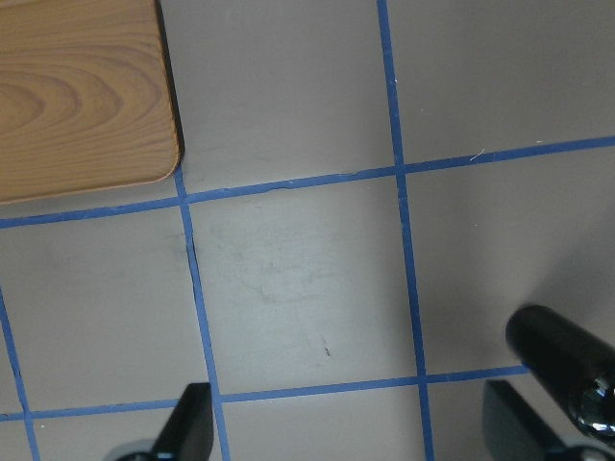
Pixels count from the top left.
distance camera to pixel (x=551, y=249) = 48 centimeters
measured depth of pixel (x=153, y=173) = 49 centimeters
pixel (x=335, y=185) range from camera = 48 centimeters
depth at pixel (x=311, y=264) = 50 centimeters
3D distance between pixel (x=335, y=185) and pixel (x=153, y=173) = 20 centimeters
